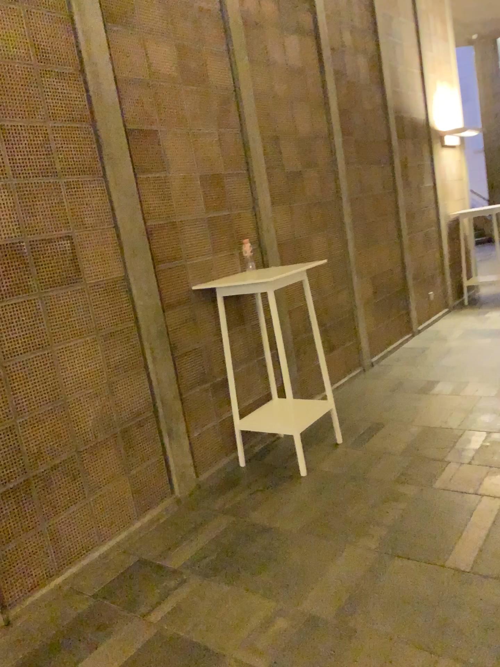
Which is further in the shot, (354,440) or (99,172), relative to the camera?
(354,440)

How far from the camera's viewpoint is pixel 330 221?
4.65 meters

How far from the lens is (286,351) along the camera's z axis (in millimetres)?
4070

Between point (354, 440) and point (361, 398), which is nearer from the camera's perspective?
point (354, 440)

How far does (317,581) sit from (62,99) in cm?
245

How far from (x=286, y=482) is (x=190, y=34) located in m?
2.76

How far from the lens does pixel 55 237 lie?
8.44 ft

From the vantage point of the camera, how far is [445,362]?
195 inches

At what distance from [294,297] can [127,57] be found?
1915 millimetres

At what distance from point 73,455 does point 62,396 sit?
291mm

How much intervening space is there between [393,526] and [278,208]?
2.37m

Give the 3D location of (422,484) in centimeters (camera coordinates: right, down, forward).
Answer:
(90, 82, 289)

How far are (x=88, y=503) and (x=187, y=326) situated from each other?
1.11 m

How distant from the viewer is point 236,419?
352 cm

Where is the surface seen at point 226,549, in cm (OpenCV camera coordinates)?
(-11, 106, 263)

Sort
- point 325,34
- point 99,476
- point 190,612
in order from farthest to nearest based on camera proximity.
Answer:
1. point 325,34
2. point 99,476
3. point 190,612

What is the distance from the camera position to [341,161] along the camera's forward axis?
477 cm

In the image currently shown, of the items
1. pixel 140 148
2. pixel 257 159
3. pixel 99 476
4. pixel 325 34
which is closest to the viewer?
pixel 99 476

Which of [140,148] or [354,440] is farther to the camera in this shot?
[354,440]

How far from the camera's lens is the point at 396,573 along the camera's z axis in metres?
2.25

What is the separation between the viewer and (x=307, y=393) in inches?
169

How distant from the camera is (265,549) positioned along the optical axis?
257 centimetres

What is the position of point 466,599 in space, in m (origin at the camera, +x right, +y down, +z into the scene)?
(0.80, 1.01, 2.05)
